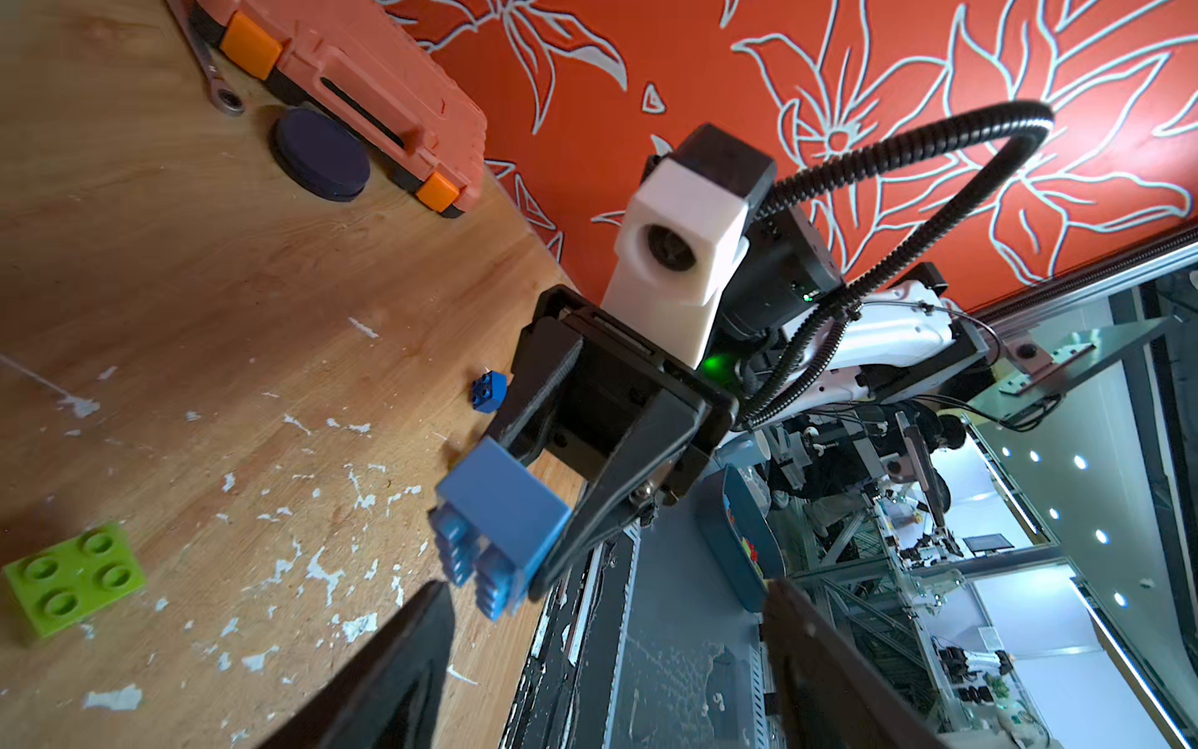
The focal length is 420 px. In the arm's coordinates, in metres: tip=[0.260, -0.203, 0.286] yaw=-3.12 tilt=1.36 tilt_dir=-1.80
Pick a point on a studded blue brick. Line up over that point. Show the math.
Studded blue brick: pixel (496, 521)
Spot straight below the gripper: (211, 713)
Gap right in the image ≈ -0.007 m (measured in the arm's xy plane; from this camera angle, the point appears right of the landing spot)
Gap up in the image ≈ 0.025 m
Image right, in the arm's axes = (cos(yaw), sin(yaw)) = (cos(-3.12), sin(-3.12)) = (-1.000, -0.022)
Image up, in the arm's axes = (-sin(yaw), cos(yaw)) = (0.022, -1.000)
Move = gap right · image right + gap up · image up = -0.007 · (-1.000, -0.022) + 0.025 · (0.022, -1.000) = (0.008, -0.025) m
Target = tip + move = (0.260, -0.203) + (0.008, -0.025) = (0.268, -0.228) m
Length of the move = √(0.008² + (-0.025)²) = 0.026 m
Lined up already (within 0.02 m)? 0.026 ≥ 0.02, so no
